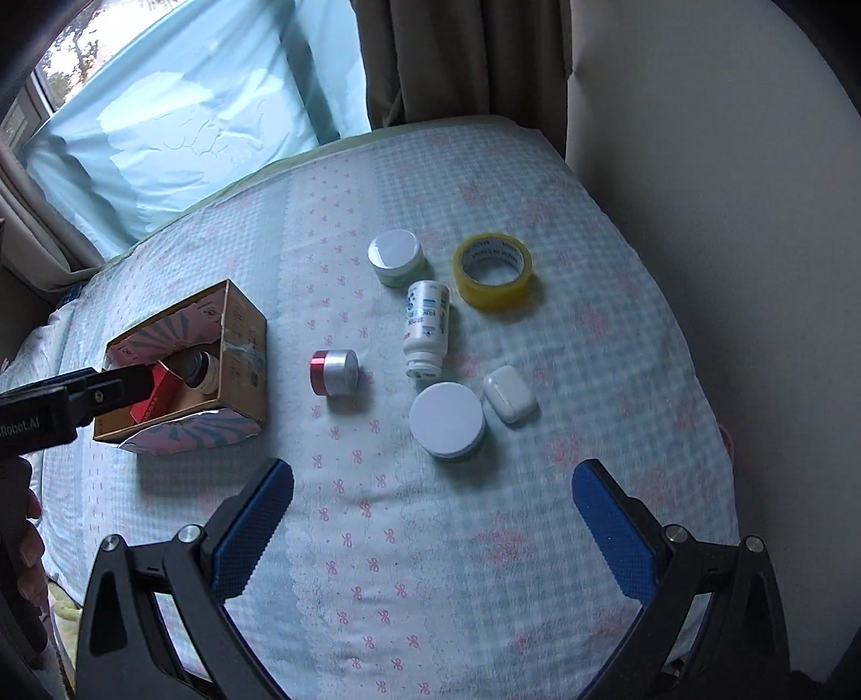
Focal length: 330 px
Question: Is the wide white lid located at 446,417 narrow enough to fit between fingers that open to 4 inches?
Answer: Yes.

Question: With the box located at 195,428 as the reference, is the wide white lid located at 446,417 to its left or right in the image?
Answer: Right.

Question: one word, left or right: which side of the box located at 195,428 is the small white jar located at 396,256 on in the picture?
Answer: Right.

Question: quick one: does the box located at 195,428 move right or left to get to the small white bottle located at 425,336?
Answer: Right.

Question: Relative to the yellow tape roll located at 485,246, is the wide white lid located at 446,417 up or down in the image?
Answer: Down.

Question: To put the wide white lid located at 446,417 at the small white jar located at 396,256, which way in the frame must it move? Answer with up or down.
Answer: Up.

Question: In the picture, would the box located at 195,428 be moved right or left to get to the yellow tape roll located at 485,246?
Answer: Right.

